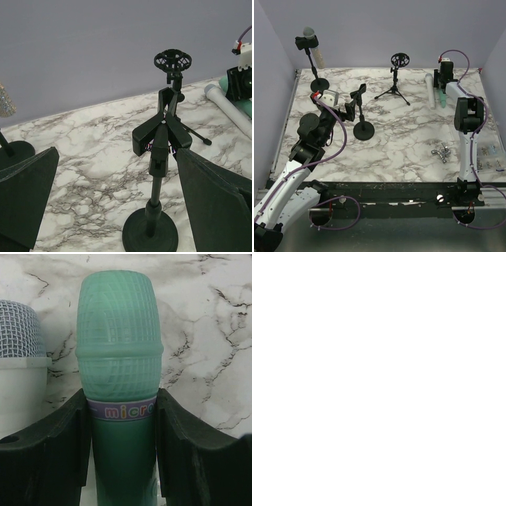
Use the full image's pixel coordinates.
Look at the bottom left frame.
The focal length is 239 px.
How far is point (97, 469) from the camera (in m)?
0.123
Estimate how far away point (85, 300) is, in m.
0.110
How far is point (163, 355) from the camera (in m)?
0.163
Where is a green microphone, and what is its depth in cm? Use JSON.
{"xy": [119, 373], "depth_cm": 10.7}
